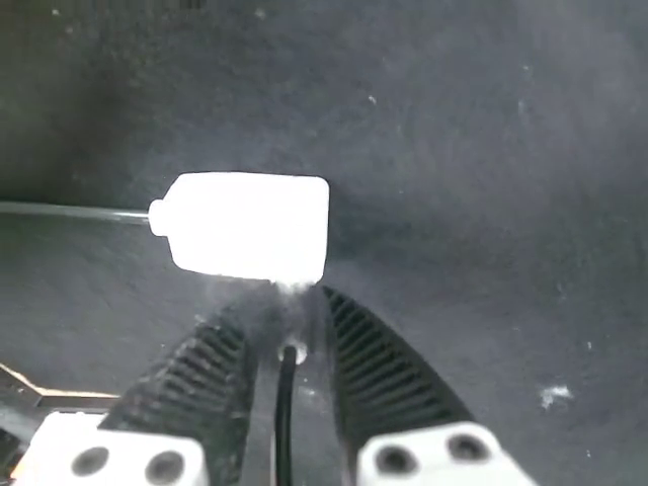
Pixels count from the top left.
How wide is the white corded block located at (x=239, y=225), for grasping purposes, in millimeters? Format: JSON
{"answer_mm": 32}

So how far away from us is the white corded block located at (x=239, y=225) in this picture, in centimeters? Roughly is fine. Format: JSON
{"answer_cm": 13}

